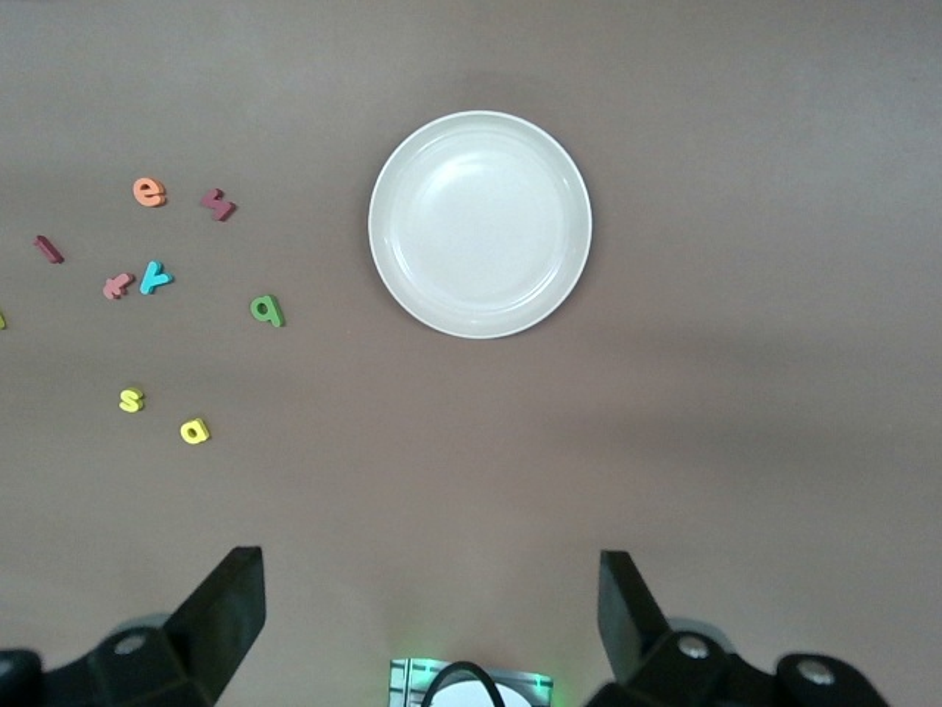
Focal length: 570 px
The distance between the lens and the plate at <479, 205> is 0.520 m.
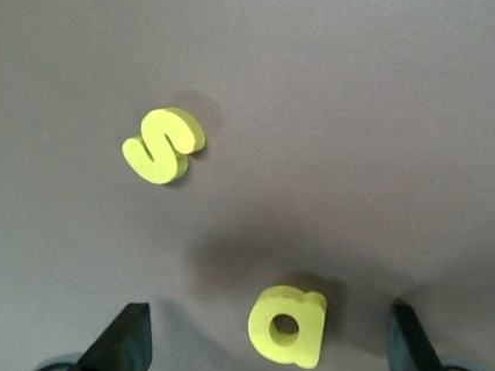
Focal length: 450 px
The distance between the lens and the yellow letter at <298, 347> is 0.147 m.
